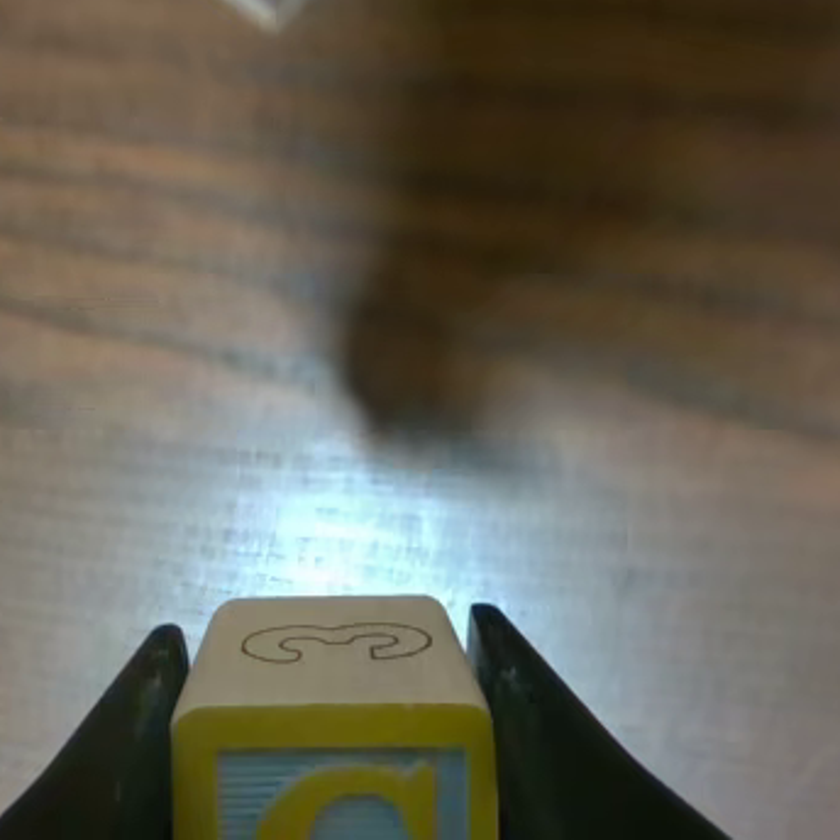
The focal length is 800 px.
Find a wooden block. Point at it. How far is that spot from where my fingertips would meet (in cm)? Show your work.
Where the fingertips would meet: pixel (305, 687), depth ≈ 9.5 cm
Wooden block: pixel (333, 731), depth ≈ 7.3 cm
Ahead = object depth - fingertip depth = 7.3 - 9.5 = -2.2 cm
Right of the fingertips ≈ 0.3 cm
Down from the fingertips ≈ -0.4 cm
Straight-line distance = sqrt(ahead^2 + right^2 + down^2) = sqrt((-2.2)^2 + 0.3^2 + (-0.4)^2) = 2.3 cm
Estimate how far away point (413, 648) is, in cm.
8.4
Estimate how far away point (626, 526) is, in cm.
13.7
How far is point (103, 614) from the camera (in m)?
0.162
